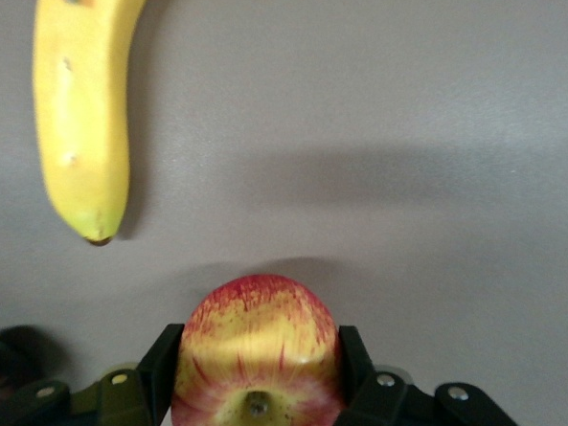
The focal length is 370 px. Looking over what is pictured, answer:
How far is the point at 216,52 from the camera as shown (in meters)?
0.19

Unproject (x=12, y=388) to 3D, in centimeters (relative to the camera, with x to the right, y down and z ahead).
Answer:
(-12.6, 8.2, 17.2)

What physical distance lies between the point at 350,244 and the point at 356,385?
9.2 cm

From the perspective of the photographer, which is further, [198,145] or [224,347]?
[198,145]

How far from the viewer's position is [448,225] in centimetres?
20.1

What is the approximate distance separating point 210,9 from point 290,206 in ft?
0.36

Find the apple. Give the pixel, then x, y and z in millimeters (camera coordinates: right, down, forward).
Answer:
(254, 354), at (-10, 46, 120)

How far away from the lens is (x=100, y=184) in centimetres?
16.6

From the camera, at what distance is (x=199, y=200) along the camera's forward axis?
0.652 ft

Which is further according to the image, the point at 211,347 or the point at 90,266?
the point at 90,266

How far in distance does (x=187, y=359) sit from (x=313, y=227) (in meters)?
0.10

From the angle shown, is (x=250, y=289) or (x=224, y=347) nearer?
(x=224, y=347)

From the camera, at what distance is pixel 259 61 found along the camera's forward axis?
0.623ft

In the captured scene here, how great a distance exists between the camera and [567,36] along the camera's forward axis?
0.624 feet

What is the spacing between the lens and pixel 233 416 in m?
0.12

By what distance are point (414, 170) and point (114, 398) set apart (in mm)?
168

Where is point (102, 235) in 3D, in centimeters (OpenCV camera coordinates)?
(-8.6, 1.1, 17.6)

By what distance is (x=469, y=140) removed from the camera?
0.20m
